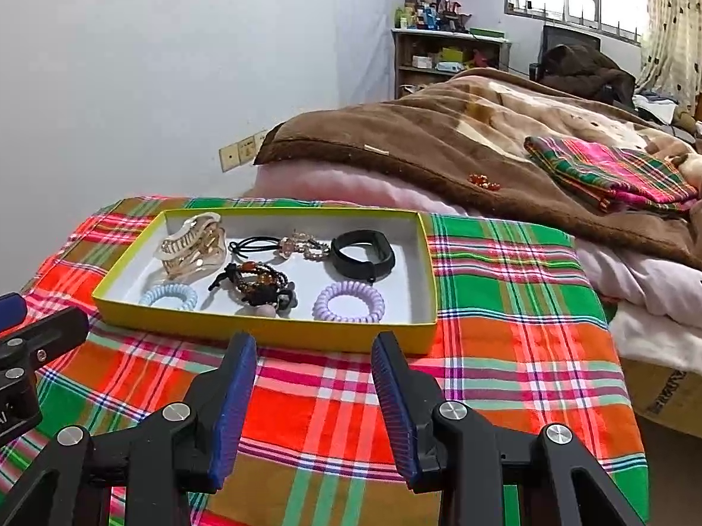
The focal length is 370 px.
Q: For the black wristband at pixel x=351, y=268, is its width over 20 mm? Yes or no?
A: Yes
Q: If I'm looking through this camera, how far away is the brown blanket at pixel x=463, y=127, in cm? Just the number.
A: 67
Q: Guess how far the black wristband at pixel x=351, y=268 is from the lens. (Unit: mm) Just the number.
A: 309
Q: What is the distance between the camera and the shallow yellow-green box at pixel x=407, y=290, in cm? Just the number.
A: 30
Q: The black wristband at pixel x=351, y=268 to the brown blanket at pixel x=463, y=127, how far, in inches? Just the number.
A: 21
